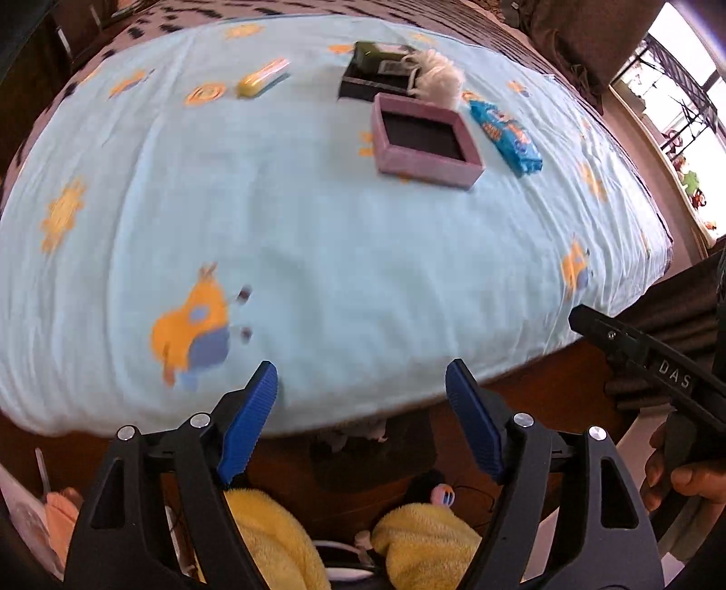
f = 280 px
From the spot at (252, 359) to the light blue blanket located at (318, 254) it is 6.6 cm.
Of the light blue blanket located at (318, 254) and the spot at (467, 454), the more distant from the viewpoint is the spot at (467, 454).
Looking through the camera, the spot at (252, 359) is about 13.0 cm away.
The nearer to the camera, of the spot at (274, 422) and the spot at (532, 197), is the spot at (274, 422).
